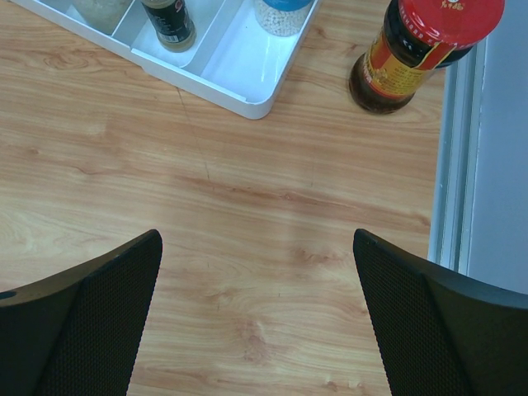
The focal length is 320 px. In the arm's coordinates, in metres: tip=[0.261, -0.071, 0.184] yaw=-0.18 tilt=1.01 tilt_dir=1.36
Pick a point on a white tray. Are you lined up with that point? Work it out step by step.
White tray: pixel (235, 66)
Going straight down, the gripper lands at: (253, 242)
Error right in the image ≈ -0.019 m
Error up in the image ≈ 0.182 m
Image right, in the arm's axes = (cos(yaw), sin(yaw)) = (cos(-0.18), sin(-0.18)) = (0.984, -0.179)
Image up, in the arm's axes = (-sin(yaw), cos(yaw)) = (0.179, 0.984)
Move = error right × image right + error up × image up = -0.019 × (0.984, -0.179) + 0.182 × (0.179, 0.984) = (0.014, 0.182) m
Target = tip + move = (0.261, -0.071) + (0.014, 0.182) = (0.275, 0.111) m
Length of the move = √(0.014² + 0.182²) = 0.183 m
Lined up (within 0.02 m)? 0.183 ≥ 0.02, so no
